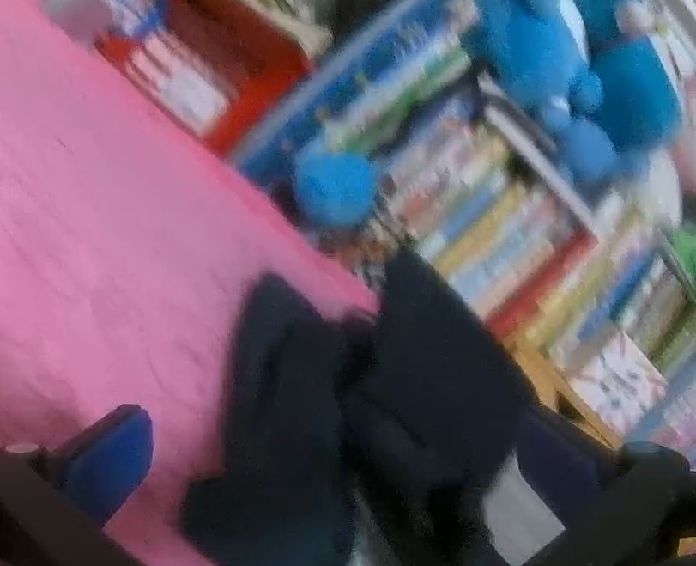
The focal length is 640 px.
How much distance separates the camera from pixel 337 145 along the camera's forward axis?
1.970 feet

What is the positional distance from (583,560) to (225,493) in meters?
0.159

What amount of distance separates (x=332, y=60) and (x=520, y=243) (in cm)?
29.2

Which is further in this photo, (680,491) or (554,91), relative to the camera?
(554,91)

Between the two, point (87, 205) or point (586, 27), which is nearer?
point (87, 205)

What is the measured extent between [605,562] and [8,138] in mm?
312

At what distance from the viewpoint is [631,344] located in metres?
0.717

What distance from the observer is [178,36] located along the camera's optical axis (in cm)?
53.5

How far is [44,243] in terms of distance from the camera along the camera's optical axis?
9.68 inches

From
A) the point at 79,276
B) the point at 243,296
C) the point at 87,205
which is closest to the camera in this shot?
the point at 79,276

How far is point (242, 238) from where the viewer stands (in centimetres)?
46.7

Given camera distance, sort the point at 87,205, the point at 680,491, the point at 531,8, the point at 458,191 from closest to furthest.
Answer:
the point at 680,491
the point at 87,205
the point at 531,8
the point at 458,191

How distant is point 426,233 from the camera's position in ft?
2.259

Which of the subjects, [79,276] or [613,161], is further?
[613,161]

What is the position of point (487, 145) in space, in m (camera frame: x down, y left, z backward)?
(-0.144, -0.147, -0.653)

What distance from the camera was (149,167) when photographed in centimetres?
42.2

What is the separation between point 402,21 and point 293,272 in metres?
0.263

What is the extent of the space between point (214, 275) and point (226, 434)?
140 millimetres

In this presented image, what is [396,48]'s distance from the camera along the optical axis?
0.576 meters

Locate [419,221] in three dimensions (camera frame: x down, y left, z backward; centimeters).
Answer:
(-6.6, -7.6, -67.8)

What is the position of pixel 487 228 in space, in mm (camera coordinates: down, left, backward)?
(-59, -155, -696)

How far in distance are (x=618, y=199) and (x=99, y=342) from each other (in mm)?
657

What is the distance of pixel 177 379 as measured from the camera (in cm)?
25.5
